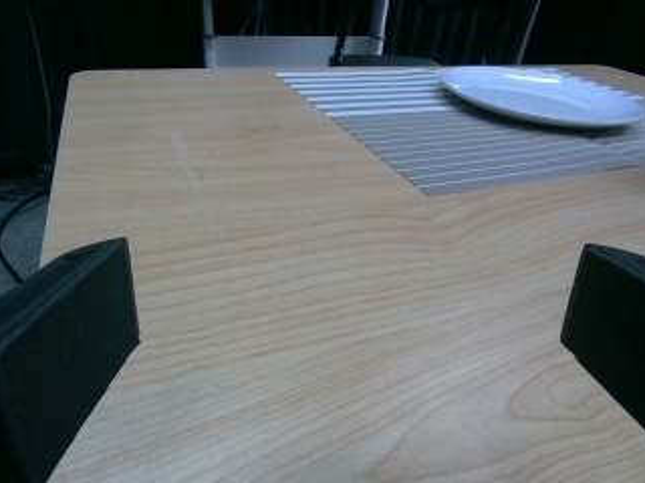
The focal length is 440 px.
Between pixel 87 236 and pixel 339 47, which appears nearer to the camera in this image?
pixel 87 236

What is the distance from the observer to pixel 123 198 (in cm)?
24.7

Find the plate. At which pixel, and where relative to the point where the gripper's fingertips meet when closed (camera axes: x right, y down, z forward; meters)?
(543, 95), offset (0.245, -0.174, 0.393)

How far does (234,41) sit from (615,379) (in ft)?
6.250

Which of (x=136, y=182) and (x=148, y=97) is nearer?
(x=136, y=182)

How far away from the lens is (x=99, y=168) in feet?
0.902

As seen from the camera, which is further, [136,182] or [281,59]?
[281,59]

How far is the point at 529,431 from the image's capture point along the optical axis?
0.148 metres

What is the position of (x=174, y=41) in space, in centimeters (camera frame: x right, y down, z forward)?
(-62.2, -84.1, 179.6)

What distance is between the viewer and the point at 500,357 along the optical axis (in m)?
0.174

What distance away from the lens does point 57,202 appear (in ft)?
0.782

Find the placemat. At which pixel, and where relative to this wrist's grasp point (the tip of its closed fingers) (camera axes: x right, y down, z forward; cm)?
[486,151], offset (12.6, -7.9, 24.4)

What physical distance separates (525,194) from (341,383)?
0.687 feet

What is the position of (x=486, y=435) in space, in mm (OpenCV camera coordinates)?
(54, 64, 145)

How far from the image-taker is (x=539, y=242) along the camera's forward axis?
248 millimetres

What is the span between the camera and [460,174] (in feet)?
1.036

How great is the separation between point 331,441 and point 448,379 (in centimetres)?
5.2

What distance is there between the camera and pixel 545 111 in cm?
45.2

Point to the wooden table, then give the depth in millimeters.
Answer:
(265,250), 218 millimeters

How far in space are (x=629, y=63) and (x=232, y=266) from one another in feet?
5.563
